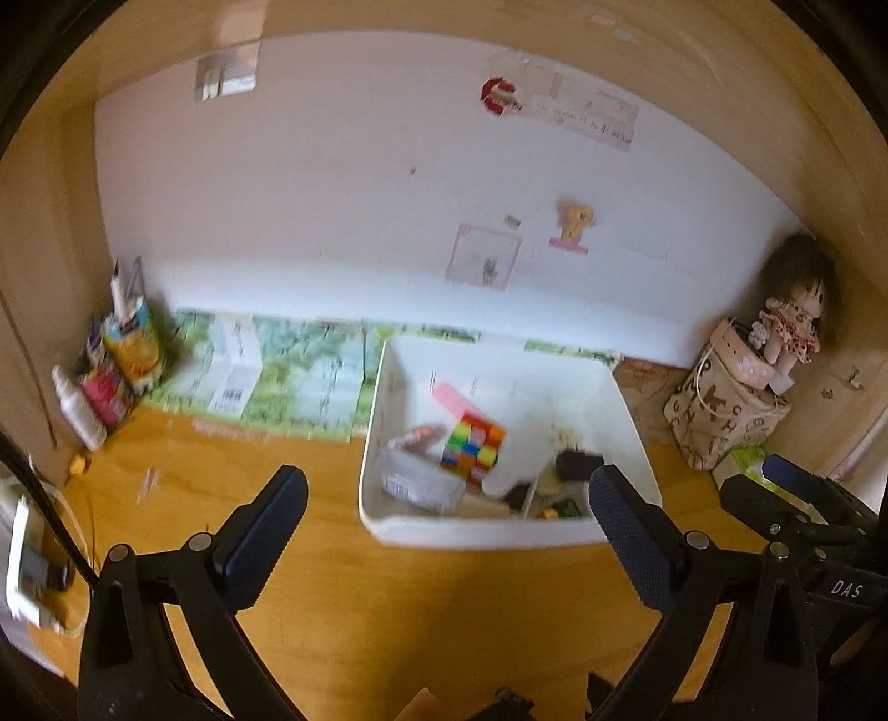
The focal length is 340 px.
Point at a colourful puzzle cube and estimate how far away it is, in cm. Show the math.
Location: (470, 454)
Edge pixels: (450, 437), (496, 462)
Size in the image = sqrt((496 - 450)^2 + (462 - 437)^2) = 52 px
Real size: about 5.7 cm
Depth = focal length * real size / size in the image = 340 * 5.7 / 52 = 37.3 cm
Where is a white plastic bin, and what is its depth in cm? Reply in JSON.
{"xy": [547, 399], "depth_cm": 49.9}
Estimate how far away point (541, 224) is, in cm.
33.6
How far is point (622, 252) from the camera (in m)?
0.354
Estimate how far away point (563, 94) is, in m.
0.235
